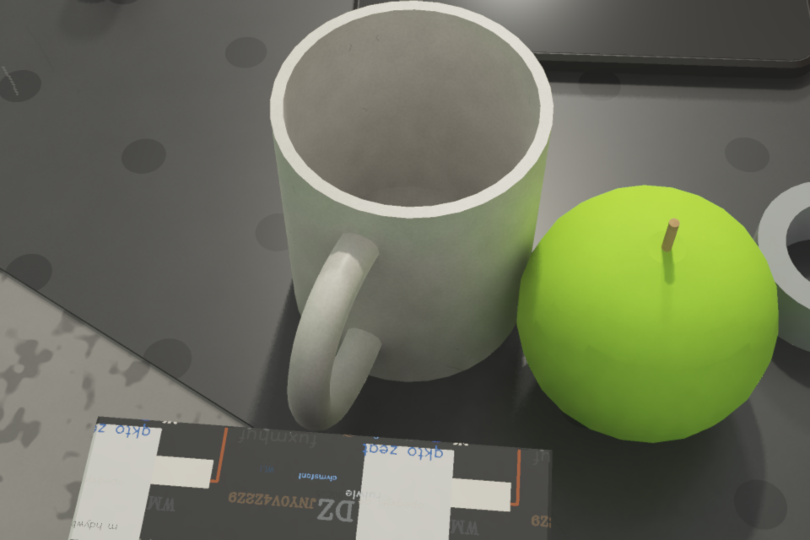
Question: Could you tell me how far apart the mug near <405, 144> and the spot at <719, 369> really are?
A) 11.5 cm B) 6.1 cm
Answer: A)

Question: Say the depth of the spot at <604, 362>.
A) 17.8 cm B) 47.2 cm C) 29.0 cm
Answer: C)

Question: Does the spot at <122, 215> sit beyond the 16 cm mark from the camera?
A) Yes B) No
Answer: A)

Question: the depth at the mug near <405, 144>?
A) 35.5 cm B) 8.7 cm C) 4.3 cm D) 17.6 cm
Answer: A)

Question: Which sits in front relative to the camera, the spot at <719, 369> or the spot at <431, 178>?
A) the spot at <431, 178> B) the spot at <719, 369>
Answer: B)

